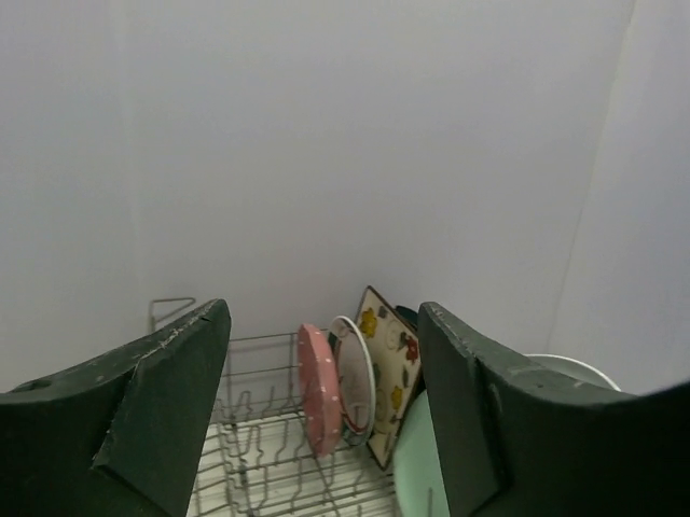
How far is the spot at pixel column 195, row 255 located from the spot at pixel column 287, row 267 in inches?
approx. 5.7 in
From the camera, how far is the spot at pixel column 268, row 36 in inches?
approx. 22.7 in
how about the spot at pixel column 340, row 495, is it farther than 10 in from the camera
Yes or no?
yes
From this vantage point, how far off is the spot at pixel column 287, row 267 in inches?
approx. 27.4 in
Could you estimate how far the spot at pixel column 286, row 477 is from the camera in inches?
approx. 24.4 in
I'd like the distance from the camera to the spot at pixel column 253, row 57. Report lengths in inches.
approx. 22.9 in
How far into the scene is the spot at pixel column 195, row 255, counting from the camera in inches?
approx. 25.4 in
